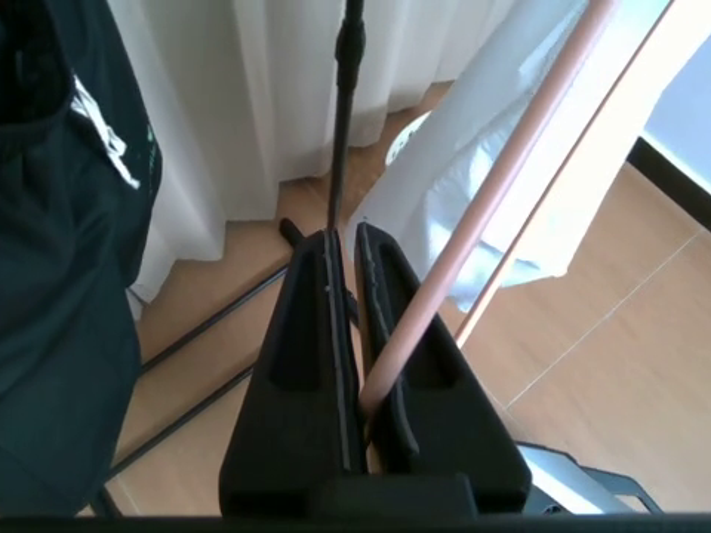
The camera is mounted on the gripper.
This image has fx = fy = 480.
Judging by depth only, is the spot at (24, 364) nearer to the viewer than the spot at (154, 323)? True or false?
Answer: true
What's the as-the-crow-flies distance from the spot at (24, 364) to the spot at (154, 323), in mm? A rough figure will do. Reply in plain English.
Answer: Straight-line distance, the spot at (24, 364) to the spot at (154, 323): 904 mm.
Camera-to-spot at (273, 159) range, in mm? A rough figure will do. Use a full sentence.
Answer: From the viewpoint of this photo, the spot at (273, 159) is 1179 mm away.
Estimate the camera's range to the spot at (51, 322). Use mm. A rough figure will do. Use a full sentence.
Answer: The spot at (51, 322) has a depth from the camera of 399 mm.
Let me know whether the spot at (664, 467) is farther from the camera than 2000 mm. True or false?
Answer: false
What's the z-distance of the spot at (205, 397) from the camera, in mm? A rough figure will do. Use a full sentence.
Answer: In camera coordinates, the spot at (205, 397) has a depth of 1182 mm.
